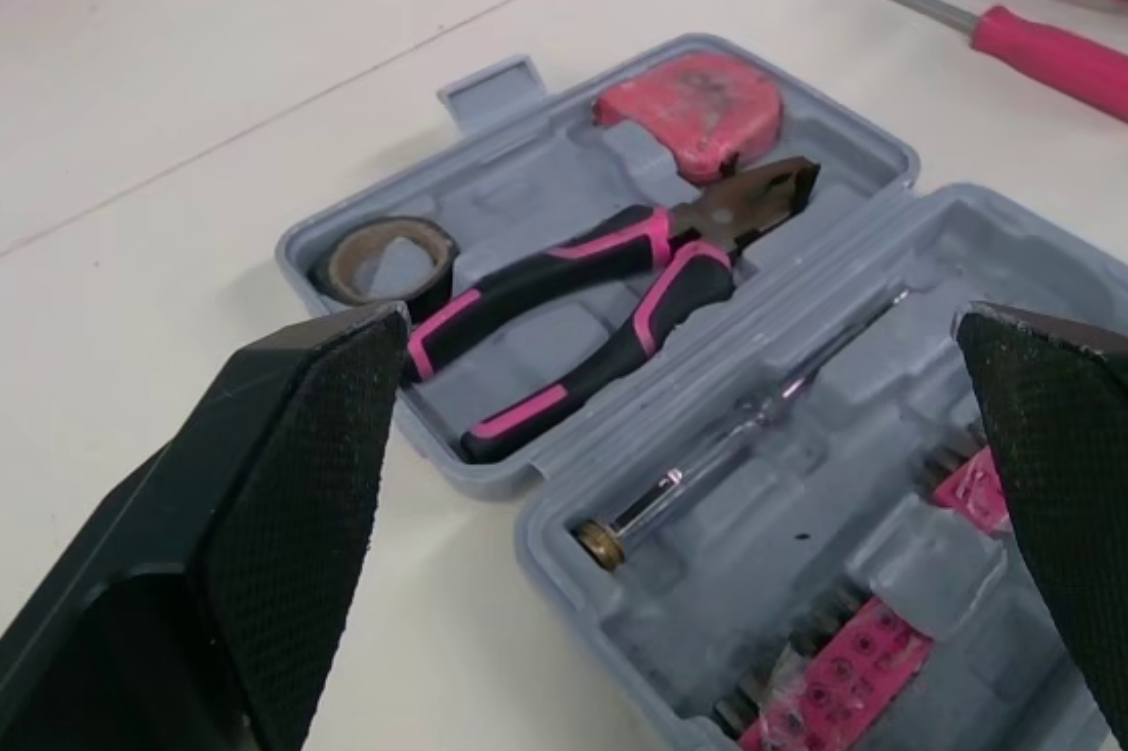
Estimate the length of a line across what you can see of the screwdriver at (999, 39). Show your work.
True size ≈ 2.1 cm
Edge pixels: (992, 57), (1011, 11)
Apparent size = √((1011 - 992)² + (57 - 11)²) = 50 px
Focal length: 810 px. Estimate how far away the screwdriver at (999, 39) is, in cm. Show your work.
Distance from the camera = focal length × true size / apparent size = 810 × 2.1 / 50 = 34.0 cm
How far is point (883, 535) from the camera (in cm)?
19.5
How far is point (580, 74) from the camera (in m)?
0.35
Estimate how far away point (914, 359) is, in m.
0.23
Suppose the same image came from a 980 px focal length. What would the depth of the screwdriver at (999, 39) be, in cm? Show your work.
Distance from the camera = focal length × true size / apparent size = 980 × 2.1 / 50 = 41.2 cm
